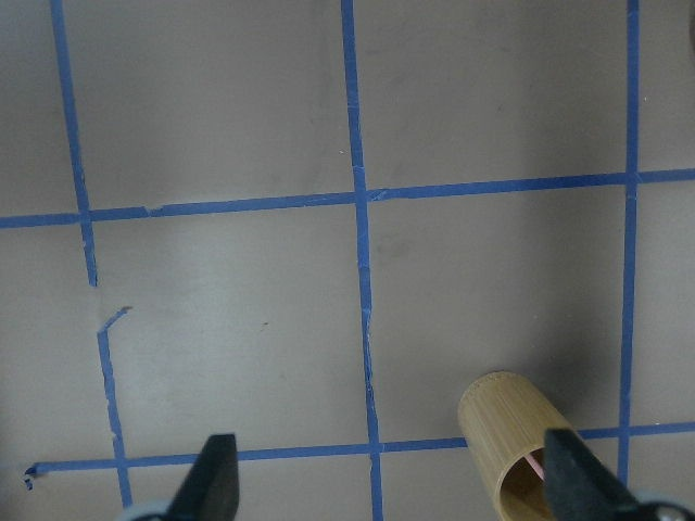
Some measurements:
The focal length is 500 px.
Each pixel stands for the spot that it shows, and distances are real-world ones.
Could you work out the distance between the spot at (571, 317) and the spot at (93, 68)? -> 0.475 metres
What's the distance to the cylinder from the camera position? -> 0.355 metres
